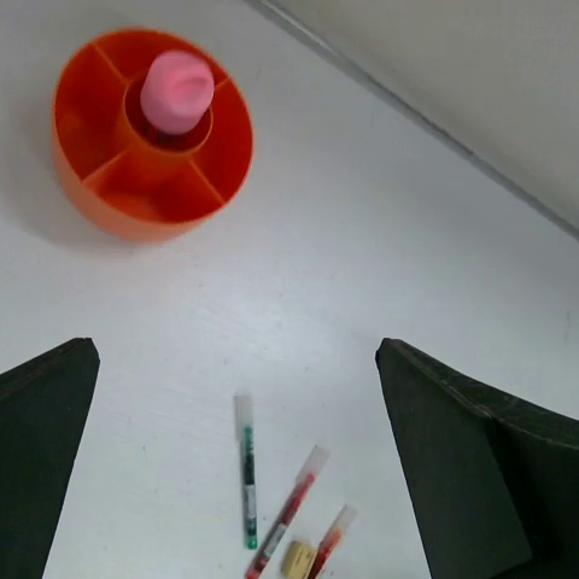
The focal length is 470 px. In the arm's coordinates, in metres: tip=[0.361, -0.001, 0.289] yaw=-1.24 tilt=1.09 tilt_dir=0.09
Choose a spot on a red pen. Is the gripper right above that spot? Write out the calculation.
Red pen: pixel (317, 457)
Spot straight below the gripper: (112, 359)
Error right in the picture ~ 0.203 m
Error up in the picture ~ -0.098 m
Picture right, in the arm's axes = (cos(yaw), sin(yaw)) = (cos(-1.24), sin(-1.24)) = (0.325, -0.946)
Picture up, in the arm's axes = (-sin(yaw), cos(yaw)) = (0.946, 0.325)
Move = error right * picture right + error up * picture up = 0.203 * (0.325, -0.946) + (-0.098) * (0.946, 0.325) = (-0.027, -0.224) m
Target = tip + move = (0.361, -0.001) + (-0.027, -0.224) = (0.334, -0.225) m
Distance to move = sqrt((-0.027)**2 + (-0.224)**2) = 0.226 m
Lined up (within 0.02 m)? 0.226 >= 0.02, so no
